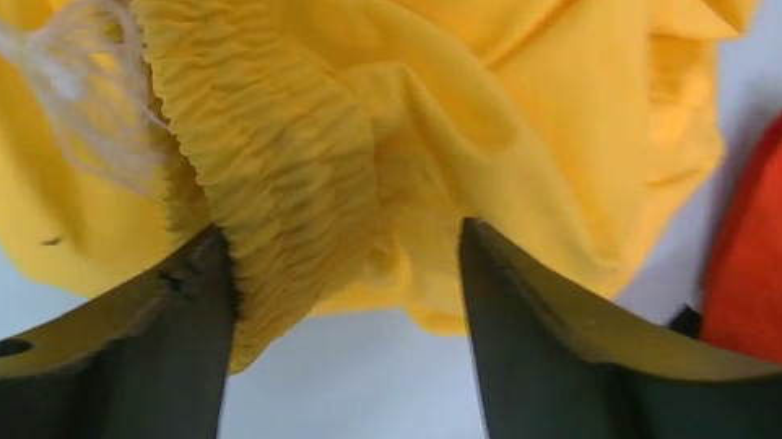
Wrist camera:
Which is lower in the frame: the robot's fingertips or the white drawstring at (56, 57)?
In the frame, the robot's fingertips appear lower than the white drawstring at (56, 57).
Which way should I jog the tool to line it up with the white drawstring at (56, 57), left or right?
Should be left.
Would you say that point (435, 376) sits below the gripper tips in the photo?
Yes.
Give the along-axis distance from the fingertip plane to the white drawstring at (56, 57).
It's 2.0cm.
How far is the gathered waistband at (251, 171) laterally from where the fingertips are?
Best guess: 2.0cm left.
